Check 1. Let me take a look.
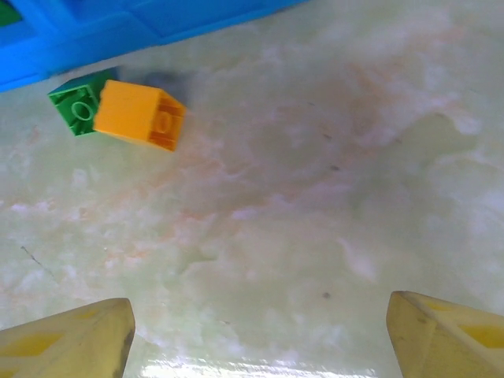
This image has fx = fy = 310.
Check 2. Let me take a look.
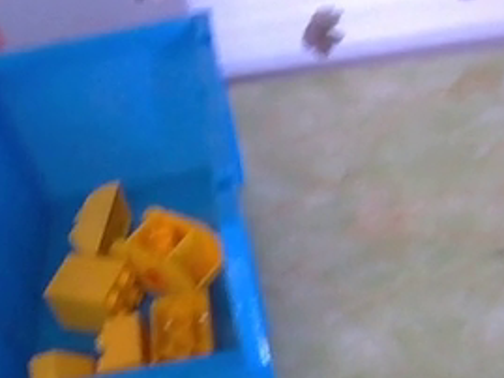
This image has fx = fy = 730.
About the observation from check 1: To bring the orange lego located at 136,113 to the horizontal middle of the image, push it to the right.
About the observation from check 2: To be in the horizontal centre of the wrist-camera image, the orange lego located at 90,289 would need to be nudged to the right.
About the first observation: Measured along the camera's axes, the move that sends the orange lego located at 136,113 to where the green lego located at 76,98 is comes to 0.052 m to the left, 0.017 m up and 0.027 m forward.
